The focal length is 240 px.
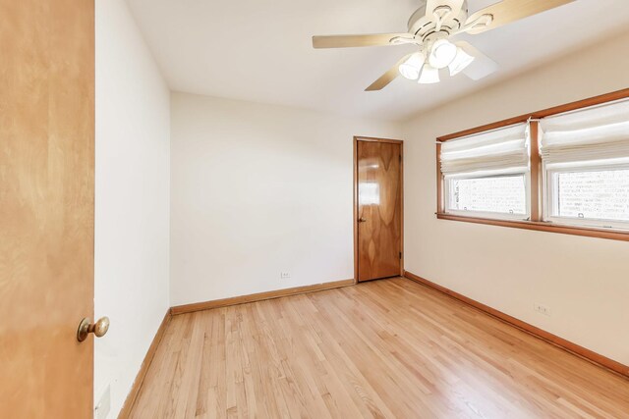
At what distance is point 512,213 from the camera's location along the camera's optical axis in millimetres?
2354

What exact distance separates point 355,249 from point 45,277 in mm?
3057

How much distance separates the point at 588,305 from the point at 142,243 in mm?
3307

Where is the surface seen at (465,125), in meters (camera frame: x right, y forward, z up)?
(1.69, 2.67, 0.95)

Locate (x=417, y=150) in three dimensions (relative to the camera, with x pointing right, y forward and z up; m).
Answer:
(1.44, 3.34, 0.83)

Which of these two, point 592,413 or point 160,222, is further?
point 160,222

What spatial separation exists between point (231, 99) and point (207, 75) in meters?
0.52

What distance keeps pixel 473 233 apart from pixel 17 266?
318 centimetres

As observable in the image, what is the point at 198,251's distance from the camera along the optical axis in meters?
2.58

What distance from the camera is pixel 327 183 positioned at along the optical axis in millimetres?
3145

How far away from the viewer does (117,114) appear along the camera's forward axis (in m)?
1.27

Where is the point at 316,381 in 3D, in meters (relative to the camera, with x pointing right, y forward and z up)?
(0.02, 1.61, -1.17)

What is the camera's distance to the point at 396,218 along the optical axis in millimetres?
3594

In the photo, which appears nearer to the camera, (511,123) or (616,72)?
(616,72)

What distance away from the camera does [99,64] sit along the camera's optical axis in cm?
108

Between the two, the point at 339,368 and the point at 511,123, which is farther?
the point at 511,123

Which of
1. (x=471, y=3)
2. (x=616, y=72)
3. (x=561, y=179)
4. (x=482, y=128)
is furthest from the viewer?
(x=482, y=128)

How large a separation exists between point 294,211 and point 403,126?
2107mm

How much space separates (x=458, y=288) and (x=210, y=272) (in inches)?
112

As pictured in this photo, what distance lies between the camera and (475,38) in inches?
64.5

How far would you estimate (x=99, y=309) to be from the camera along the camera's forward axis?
1085mm

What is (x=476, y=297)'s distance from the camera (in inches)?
102

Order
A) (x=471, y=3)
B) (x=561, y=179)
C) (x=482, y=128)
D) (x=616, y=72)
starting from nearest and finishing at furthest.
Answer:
(x=471, y=3), (x=616, y=72), (x=561, y=179), (x=482, y=128)
